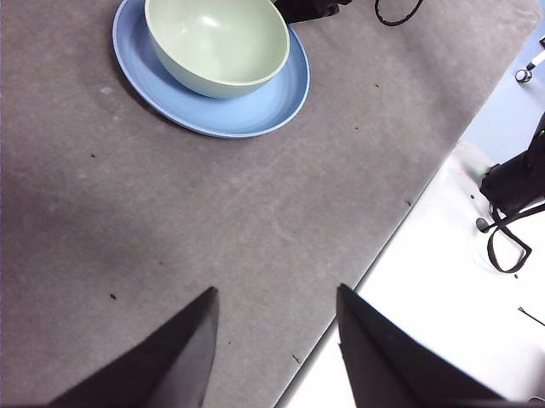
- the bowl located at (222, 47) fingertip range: 371 millimeters
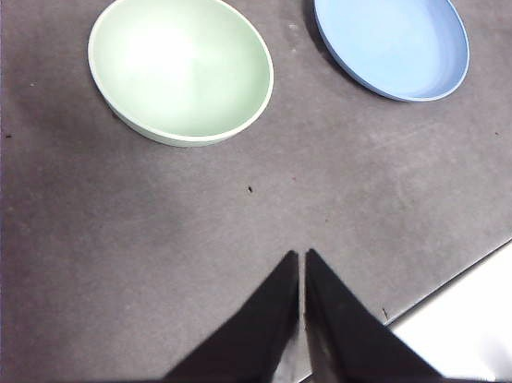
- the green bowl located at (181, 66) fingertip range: 291 millimeters
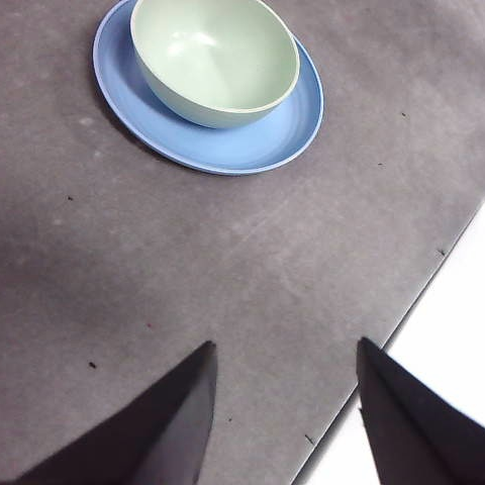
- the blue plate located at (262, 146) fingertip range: 315 millimeters
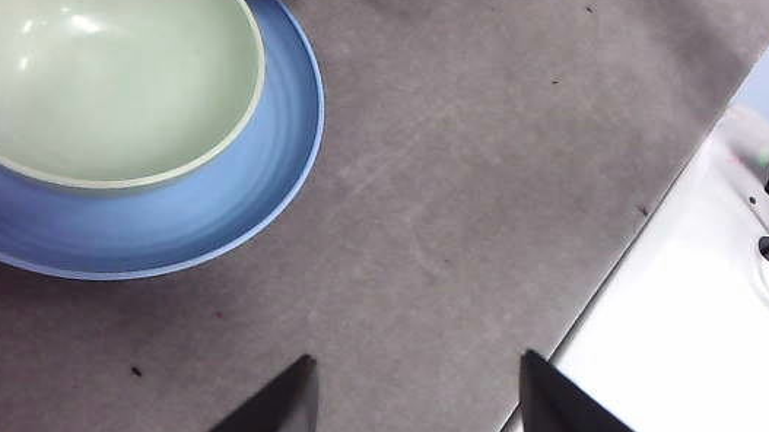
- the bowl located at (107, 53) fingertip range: 289 millimeters
